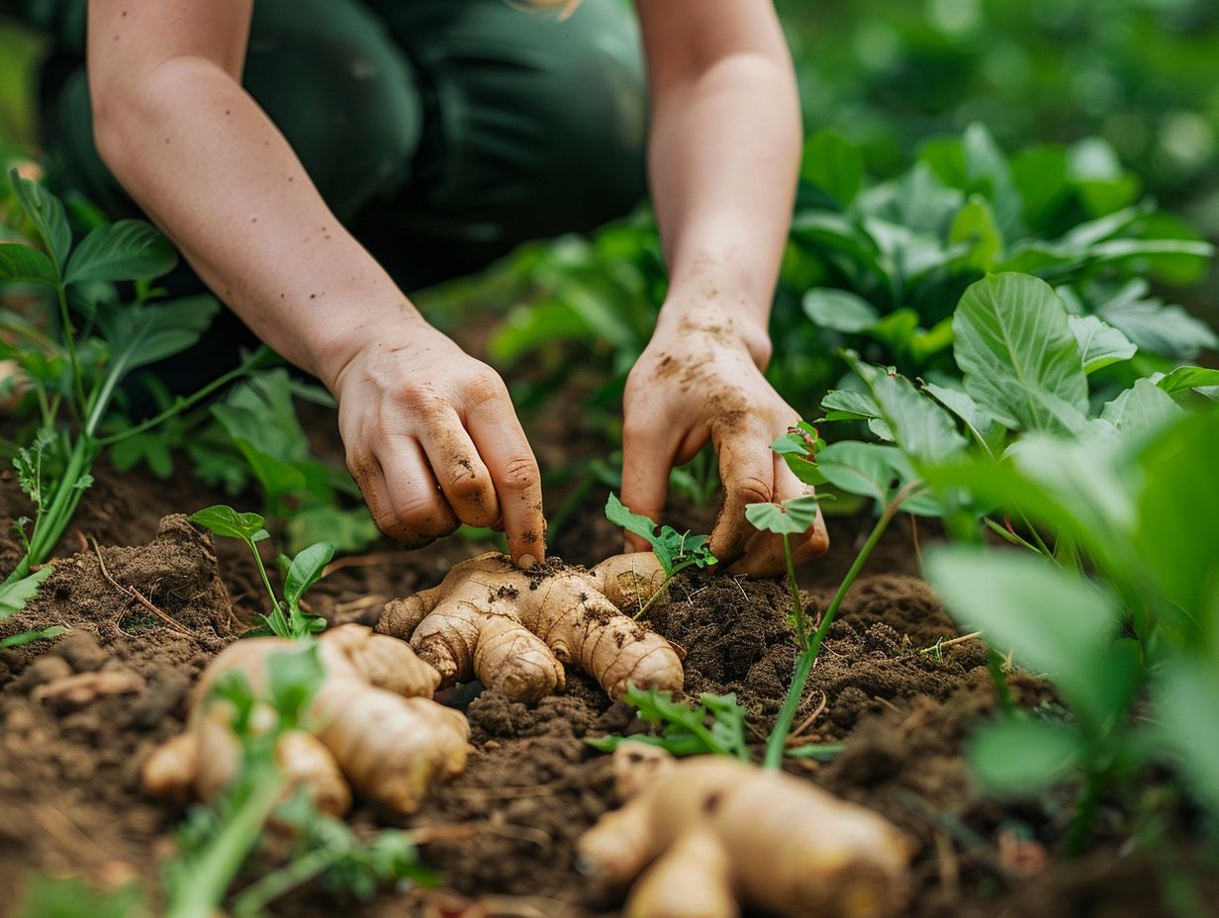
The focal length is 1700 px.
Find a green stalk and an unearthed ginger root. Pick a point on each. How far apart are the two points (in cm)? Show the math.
Green stalk: at (823, 630), depth ≈ 71.0 cm
Unearthed ginger root: at (345, 729), depth ≈ 64.8 cm
Gap in the image plane ≈ 19.2 cm
Depth gap = 71.0 − 64.8 = 6.2 cm
Distance = √(gap in the image plane² + depth gap²) = √(19.2² + 6.2²) = 20.2 cm
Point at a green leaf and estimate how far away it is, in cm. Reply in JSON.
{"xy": [1035, 619], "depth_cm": 57.9}
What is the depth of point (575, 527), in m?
1.02
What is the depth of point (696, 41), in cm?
103.0
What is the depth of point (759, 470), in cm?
80.3
